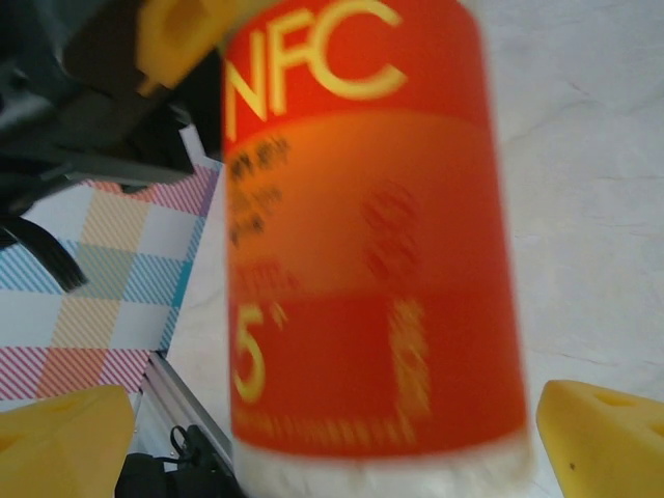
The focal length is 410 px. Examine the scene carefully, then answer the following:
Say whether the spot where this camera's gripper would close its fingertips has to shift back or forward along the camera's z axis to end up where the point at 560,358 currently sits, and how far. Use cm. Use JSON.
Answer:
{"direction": "forward", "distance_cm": 17.4}

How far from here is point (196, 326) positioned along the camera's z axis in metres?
0.633

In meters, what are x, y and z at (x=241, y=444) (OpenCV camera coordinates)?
(-0.014, 0.033, 0.068)

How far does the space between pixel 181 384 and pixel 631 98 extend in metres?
0.643

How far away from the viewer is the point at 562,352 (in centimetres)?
26.7

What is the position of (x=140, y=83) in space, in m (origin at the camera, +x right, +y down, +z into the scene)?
(-0.032, -0.029, 0.069)

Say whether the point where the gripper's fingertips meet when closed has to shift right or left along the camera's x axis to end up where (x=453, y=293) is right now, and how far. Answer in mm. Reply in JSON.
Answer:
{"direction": "right", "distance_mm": 17}

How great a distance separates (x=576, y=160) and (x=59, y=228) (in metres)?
0.651

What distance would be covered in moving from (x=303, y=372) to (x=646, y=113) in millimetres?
306

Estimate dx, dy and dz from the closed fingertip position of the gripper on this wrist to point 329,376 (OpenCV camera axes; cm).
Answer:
(-0.1, -1.7, -3.4)

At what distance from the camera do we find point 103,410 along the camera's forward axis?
8.3 centimetres

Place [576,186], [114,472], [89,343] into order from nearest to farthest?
[114,472], [576,186], [89,343]

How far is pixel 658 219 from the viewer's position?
0.802ft

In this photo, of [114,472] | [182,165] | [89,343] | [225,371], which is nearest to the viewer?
[114,472]

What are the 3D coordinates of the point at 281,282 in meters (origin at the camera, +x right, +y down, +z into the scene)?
(-0.007, 0.005, 0.064)

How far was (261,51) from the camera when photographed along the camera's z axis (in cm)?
7.0

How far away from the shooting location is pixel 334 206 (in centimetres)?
6.2

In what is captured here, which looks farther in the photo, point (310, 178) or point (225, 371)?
point (225, 371)

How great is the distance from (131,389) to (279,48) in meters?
0.800

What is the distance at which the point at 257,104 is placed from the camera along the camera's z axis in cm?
7.0

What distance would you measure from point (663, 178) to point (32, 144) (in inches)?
12.29

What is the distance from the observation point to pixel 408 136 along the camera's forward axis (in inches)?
2.47

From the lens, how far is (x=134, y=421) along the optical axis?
0.097 meters

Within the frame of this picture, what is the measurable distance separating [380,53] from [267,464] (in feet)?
0.220

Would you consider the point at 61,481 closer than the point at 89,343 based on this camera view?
Yes

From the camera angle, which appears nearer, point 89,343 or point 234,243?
point 234,243

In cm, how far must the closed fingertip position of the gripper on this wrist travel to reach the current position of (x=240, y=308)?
3.8
